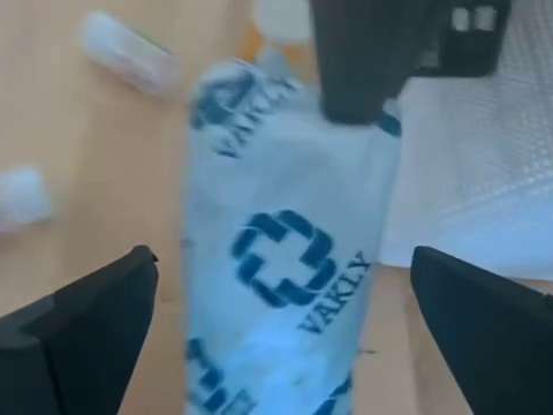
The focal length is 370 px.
The point at (336, 317): more than 20 cm from the lens or not? Yes or no?
=> no
Given the point at (177, 321) and the point at (219, 161), return the one closer to the camera. Tell me briefly.
=> Going with the point at (219, 161).
Depth estimate for the point at (75, 133), please. Tell me briefly.
=> Somewhere near 23.2 cm.
What's the depth to the point at (127, 293)? Tell me briefly.
=> Roughly 8.5 cm from the viewpoint.
How far into the scene is the point at (227, 198), counting from the camera? Tell me briefly.
=> Around 8.5 cm.
